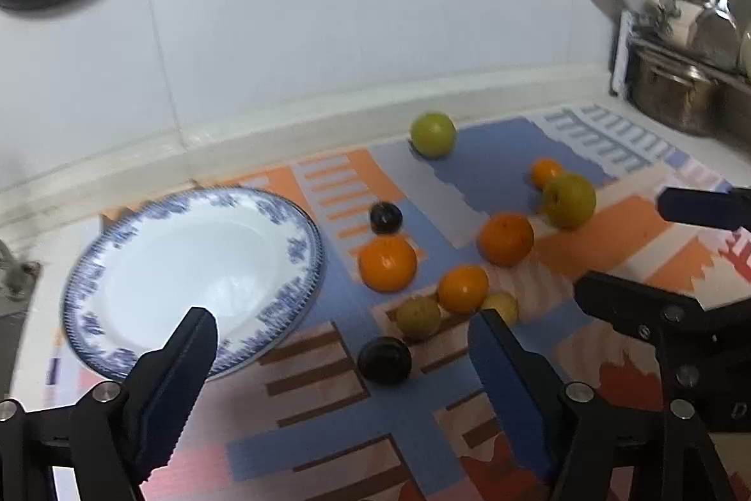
**Given that the blue-rimmed white plate located at <238, 253> won't move, must the yellow-green fruit located at <419, 316> go left or right to reach it?**
Left.

**Does the yellow-green fruit located at <419, 316> span less than 4.1 cm in width?**
Yes.

